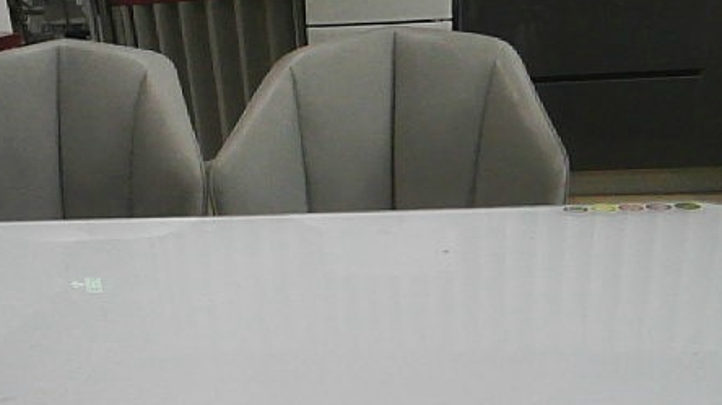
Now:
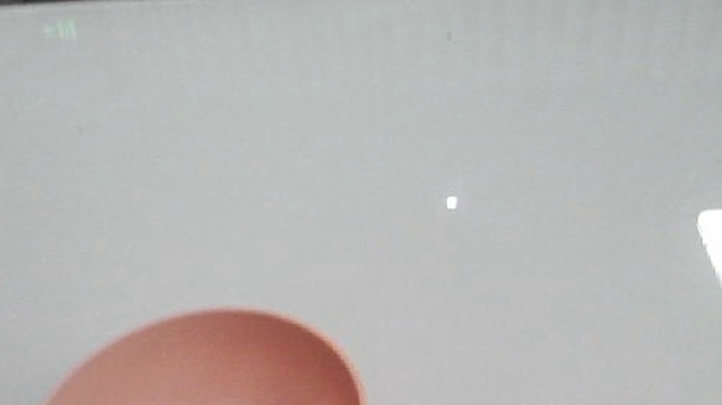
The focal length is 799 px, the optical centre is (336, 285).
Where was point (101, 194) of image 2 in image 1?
[117, 360]
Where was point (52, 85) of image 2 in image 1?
[84, 275]
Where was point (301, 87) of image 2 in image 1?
[310, 283]
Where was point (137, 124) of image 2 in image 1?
[157, 307]
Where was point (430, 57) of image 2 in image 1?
[427, 265]
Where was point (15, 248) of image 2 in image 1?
[30, 402]
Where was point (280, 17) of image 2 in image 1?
[294, 231]
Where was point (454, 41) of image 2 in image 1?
[449, 254]
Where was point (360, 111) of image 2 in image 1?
[362, 303]
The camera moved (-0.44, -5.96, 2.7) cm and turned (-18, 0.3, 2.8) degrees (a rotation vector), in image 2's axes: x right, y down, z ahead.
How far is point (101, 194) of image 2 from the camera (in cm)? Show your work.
In image 1: (117, 360)
Lens distortion: small
Corrected for the turn = (117, 360) rotated by (18, -0.3, -2.8) degrees = (106, 117)
Parallax in y = 117 - 194 = -77 px
Pixels from centre = 117 - 285 = -168 px
Depth = (focal length · move down - pixels from centre · move ahead) / parallax = (799 · (-5.96) - (-168) · 2.7) / (-77) = (-4762.04 - (-453.6)) / (-77) = -4308.44 / (-77) = 56.0 cm
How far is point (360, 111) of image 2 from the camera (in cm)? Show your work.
In image 1: (362, 303)
Lens distortion: small
Corrected for the turn = (362, 303) rotated by (18, -0.3, -2.8) degrees = (353, 44)
Parallax in y = 44 - 111 = -67 px
Pixels from centre = 44 - 285 = -241 px
Depth = (focal length · move down - pixels from centre · move ahead) / parallax = (799 · (-5.96) - (-241) · 2.7) / (-67) = (-4762.04 - (-650.7)) / (-67) = -4111.34 / (-67) = 61.4 cm
